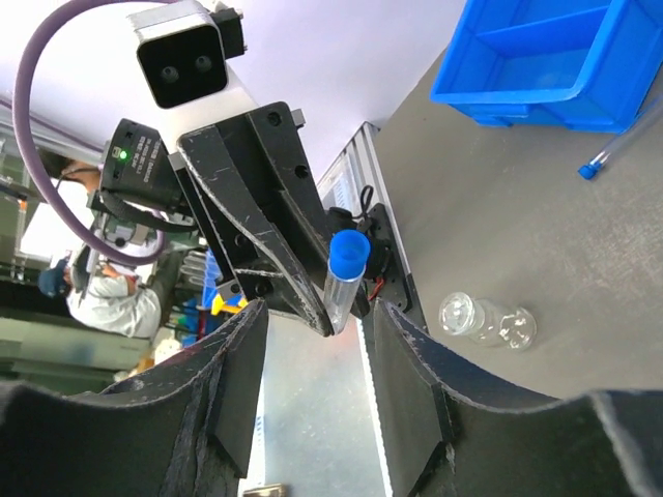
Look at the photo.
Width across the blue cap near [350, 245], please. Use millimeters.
12 mm
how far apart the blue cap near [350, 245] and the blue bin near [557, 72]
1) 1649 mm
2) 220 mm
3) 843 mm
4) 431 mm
4
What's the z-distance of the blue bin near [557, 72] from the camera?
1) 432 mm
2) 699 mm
1
